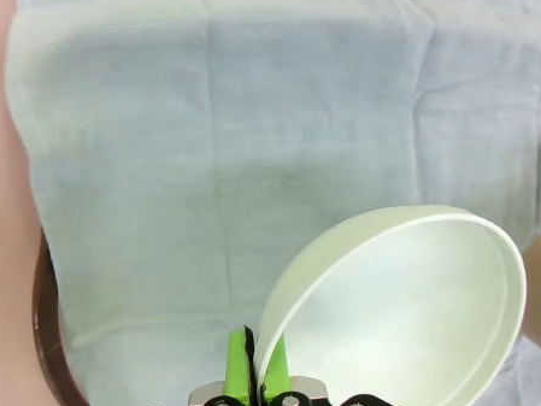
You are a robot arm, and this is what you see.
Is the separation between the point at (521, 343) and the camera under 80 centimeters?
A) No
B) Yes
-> B
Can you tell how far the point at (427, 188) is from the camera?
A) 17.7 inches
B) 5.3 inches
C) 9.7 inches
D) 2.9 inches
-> C
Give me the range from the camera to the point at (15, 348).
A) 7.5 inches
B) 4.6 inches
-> A
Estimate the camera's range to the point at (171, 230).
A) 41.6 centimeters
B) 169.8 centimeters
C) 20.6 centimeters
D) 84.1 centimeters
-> C
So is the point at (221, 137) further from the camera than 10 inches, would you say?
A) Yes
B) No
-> B
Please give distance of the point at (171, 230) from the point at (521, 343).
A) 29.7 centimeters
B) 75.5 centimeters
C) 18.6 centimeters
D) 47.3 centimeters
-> A
